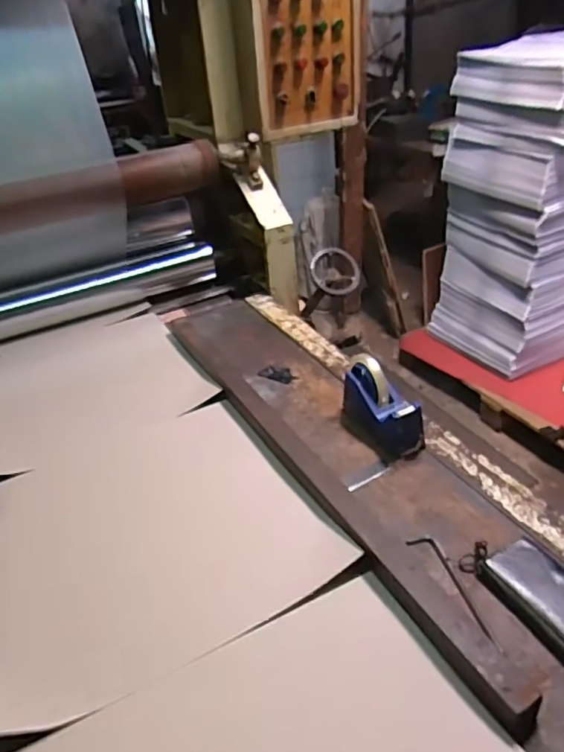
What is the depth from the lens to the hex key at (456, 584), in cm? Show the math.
Edges: (406, 540), (503, 651)
Actual size across the view: about 17.7 cm
Apparent size = sqrt((503 - 406)^2 + (651 - 540)^2) = 147 px
Focal length: about 570 px
Depth = focal length * actual size / apparent size = 570 * 17.7 / 147 = 68.6 cm
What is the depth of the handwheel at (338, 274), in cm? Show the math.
Edges: (309, 271), (360, 271)
Actual size across the view: about 12.5 cm
Apparent size = 360 - 309 = 51 px
Depth = focal length * actual size / apparent size = 570 * 12.5 / 51 = 139.7 cm
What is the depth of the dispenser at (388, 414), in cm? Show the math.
Edges: (347, 368), (424, 448)
Actual size across the view: about 18.0 cm
Apparent size = sqrt((424 - 347)^2 + (448 - 368)^2) = 111 px
Depth = focal length * actual size / apparent size = 570 * 18.0 / 111 = 92.4 cm
